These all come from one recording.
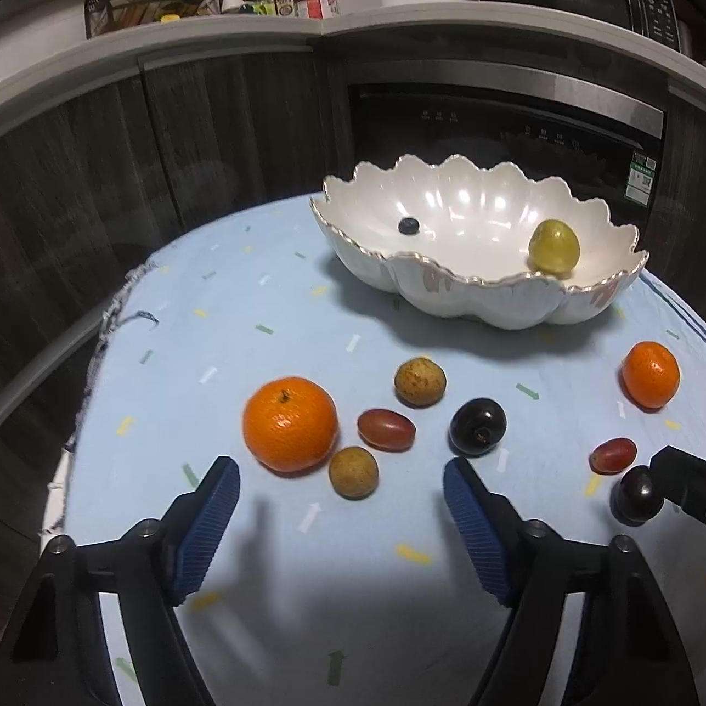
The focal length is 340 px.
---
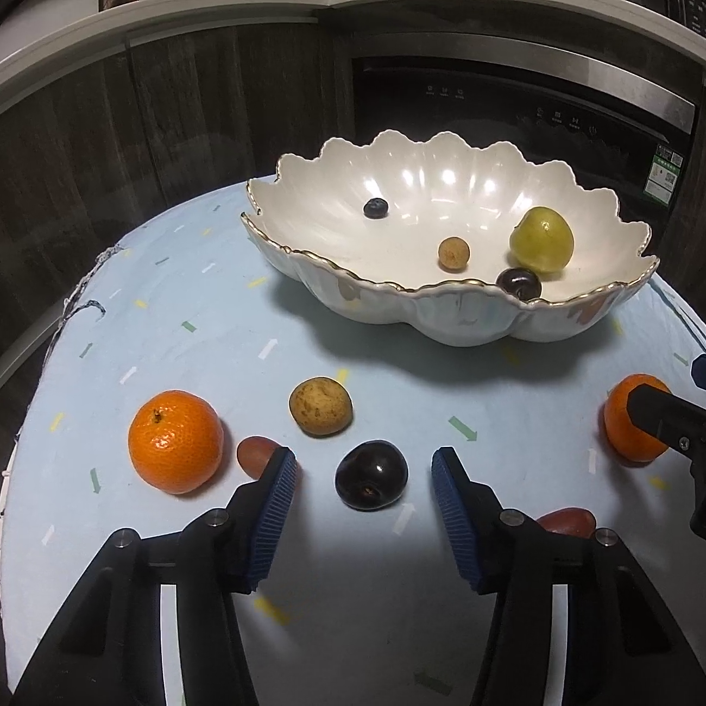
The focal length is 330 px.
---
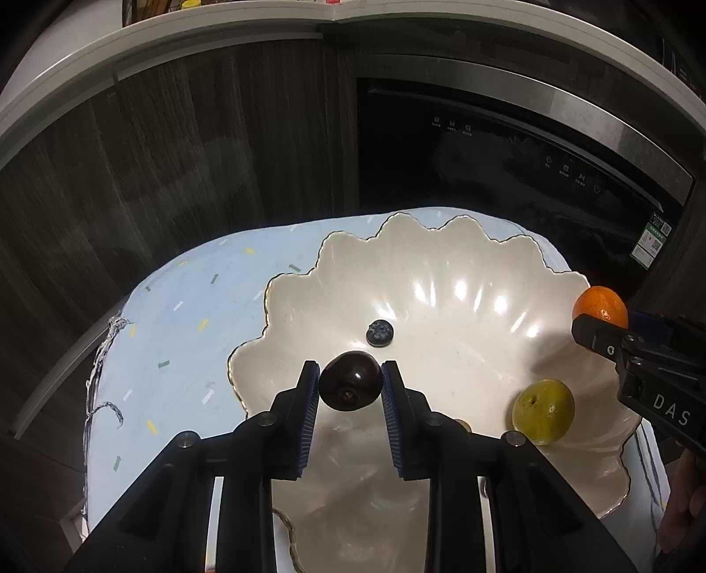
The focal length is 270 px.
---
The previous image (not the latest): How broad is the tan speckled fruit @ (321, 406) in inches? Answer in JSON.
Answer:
{"value_in": 1.0}
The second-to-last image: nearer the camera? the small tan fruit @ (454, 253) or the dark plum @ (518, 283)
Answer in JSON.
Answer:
{"value": "dark plum"}
